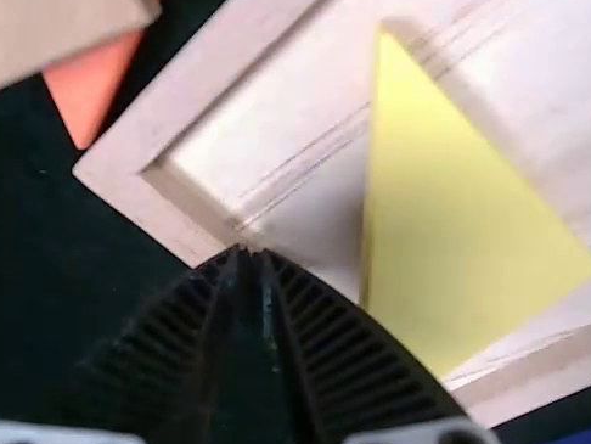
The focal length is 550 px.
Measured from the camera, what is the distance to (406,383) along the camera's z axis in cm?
9.0

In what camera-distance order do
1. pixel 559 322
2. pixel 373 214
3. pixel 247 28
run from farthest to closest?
pixel 559 322 > pixel 373 214 > pixel 247 28

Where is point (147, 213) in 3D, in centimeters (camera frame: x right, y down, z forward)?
(-3.1, -0.2, 11.7)

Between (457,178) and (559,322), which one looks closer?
(457,178)

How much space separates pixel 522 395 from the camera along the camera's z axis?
147 mm

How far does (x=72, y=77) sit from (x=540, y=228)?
97 mm

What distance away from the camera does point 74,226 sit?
126 millimetres

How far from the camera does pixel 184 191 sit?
0.12m

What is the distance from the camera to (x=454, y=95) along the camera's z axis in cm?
10.4

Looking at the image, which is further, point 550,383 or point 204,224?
point 550,383

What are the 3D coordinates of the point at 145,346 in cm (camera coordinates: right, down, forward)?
(-2.6, 2.1, 9.7)

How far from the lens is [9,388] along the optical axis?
0.16m

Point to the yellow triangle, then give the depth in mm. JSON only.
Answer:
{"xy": [454, 222], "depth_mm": 116}

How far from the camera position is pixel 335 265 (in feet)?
0.43

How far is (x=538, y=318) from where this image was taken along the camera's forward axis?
13.9 centimetres

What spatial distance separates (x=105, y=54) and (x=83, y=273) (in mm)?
60

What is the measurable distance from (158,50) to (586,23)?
7.6 centimetres

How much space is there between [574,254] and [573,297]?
0.02 metres
